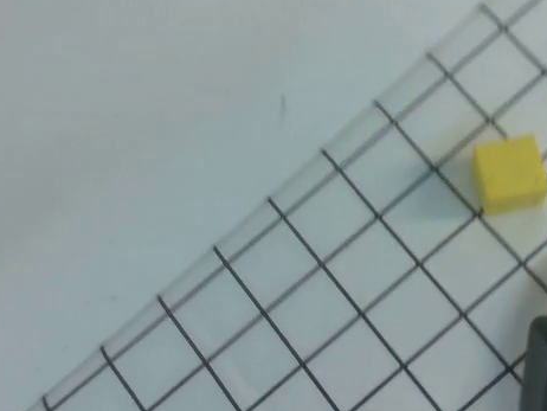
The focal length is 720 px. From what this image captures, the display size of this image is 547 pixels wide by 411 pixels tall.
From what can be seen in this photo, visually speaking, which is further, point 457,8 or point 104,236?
point 457,8

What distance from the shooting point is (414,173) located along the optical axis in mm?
461

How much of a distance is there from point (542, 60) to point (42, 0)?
33.9 centimetres

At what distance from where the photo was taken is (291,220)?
1.531ft

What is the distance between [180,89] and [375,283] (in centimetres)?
19.0

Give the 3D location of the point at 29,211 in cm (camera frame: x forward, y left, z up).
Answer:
(31.5, 10.4, -0.2)

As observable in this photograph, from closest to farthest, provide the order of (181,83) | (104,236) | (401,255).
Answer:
(181,83) → (104,236) → (401,255)

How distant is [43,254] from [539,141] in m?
0.303

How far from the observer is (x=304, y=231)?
1.520 feet

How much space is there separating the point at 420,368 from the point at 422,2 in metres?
0.217

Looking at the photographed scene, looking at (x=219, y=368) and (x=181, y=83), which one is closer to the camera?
(x=181, y=83)

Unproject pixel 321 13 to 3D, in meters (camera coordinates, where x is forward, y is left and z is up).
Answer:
(0.353, -0.024, 0.095)

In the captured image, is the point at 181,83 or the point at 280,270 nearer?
the point at 181,83

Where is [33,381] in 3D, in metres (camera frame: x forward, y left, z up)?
(0.443, 0.142, -0.105)

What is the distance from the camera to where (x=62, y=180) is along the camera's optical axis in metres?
0.314

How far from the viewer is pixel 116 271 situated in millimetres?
409

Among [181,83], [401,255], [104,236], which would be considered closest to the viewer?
[181,83]

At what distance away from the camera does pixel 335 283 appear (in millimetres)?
450

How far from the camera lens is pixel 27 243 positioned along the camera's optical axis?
332 millimetres

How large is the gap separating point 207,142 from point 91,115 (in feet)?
0.279

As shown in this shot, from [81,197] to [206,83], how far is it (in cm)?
7.7

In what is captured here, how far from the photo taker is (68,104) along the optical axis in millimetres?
282

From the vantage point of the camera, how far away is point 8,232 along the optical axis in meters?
0.317
